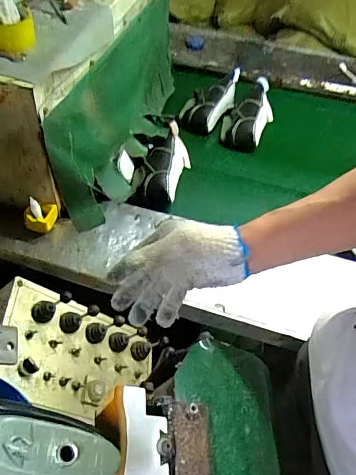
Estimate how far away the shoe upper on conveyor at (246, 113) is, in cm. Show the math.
Edge pixels: (267, 77), (226, 147)
Physical size ~ 25.8 cm
Size in the image = sqrt((267 - 226)**2 + (147 - 77)**2) = 81 px
Focal length ~ 410 px
Depth = focal length * physical size / size in the image = 410 * 25.8 / 81 = 130.6 cm
